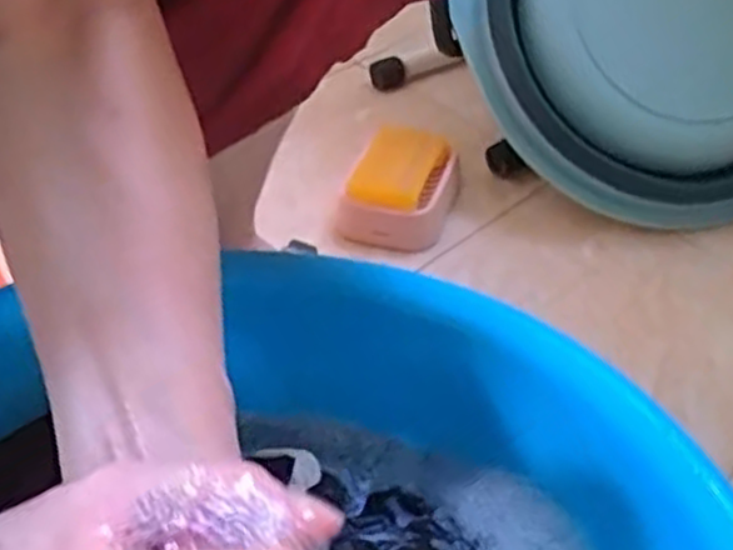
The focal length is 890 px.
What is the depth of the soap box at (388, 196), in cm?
79.3
